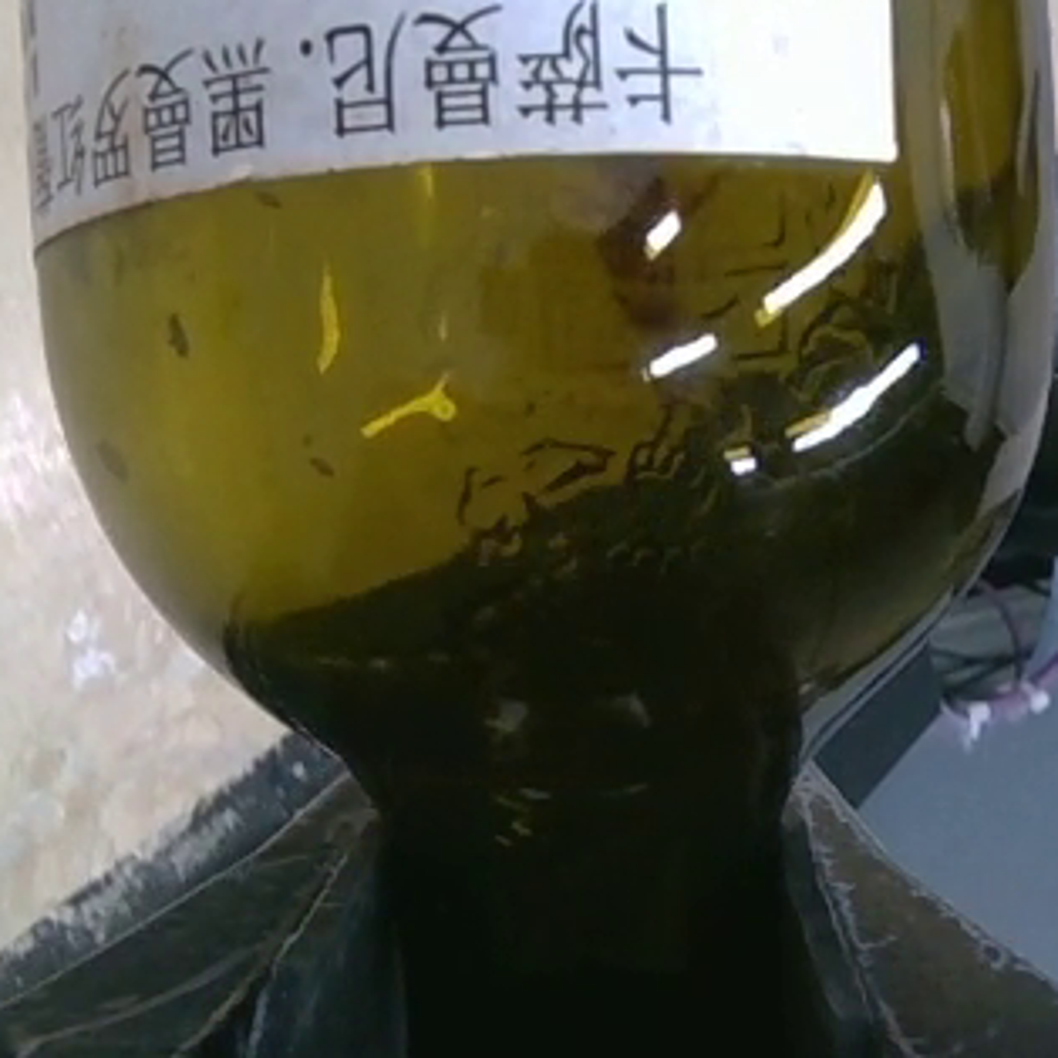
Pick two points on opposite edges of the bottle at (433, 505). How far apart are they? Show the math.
Real span ≈ 6.5 cm
Endpoints: (102, 522), (1024, 476)
Apparent span = √((1024 - 102)² + (522 - 476)²) = 923 px
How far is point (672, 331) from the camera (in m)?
0.09
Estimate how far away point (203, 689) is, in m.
0.30
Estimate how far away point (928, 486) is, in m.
0.10
